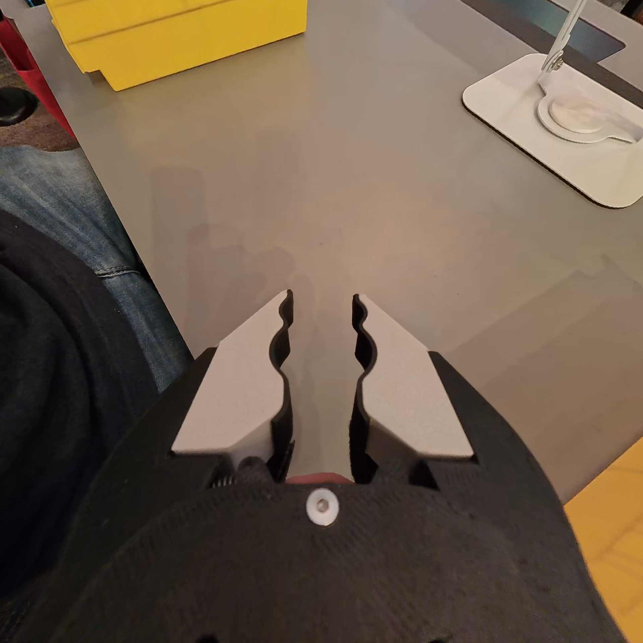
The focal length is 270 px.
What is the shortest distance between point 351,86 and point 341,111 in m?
0.05

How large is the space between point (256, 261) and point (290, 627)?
0.24m

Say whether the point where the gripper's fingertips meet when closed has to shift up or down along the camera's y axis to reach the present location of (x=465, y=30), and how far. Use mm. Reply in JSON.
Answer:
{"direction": "up", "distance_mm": 402}

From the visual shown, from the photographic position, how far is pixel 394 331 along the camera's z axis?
0.339 ft

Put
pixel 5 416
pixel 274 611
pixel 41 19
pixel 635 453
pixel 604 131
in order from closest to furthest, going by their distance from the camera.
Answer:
pixel 274 611, pixel 5 416, pixel 635 453, pixel 604 131, pixel 41 19

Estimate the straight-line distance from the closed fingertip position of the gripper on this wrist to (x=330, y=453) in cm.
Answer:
12.0

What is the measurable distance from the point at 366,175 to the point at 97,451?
0.34 m

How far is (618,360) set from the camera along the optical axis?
224 mm

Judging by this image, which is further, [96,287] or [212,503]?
[96,287]

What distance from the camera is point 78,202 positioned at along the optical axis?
0.30 m

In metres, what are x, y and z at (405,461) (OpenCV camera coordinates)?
(0.020, 0.033, 0.064)

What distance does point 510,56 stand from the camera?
366mm

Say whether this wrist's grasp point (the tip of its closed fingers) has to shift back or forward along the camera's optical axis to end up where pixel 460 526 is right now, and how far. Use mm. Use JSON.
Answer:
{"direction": "back", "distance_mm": 105}

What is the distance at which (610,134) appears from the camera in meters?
0.30

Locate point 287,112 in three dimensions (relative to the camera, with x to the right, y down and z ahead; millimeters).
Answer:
(-40, -248, 321)

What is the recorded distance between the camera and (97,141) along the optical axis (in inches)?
11.77

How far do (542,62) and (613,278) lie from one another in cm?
32.1

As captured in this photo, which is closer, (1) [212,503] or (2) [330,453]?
(1) [212,503]

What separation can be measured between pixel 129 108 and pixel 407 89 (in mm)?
337

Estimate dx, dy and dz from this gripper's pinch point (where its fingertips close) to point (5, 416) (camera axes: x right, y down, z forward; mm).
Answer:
(-180, 69, 1)

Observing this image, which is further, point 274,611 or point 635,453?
point 635,453

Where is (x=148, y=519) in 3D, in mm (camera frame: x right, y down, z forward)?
(-33, 37, 51)

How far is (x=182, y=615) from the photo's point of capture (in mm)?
38

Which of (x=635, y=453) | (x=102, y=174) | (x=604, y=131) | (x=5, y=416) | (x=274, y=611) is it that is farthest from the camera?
(x=604, y=131)

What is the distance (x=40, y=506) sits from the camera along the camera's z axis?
0.17 meters

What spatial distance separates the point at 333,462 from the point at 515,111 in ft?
1.44

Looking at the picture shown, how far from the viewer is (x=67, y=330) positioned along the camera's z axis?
215mm
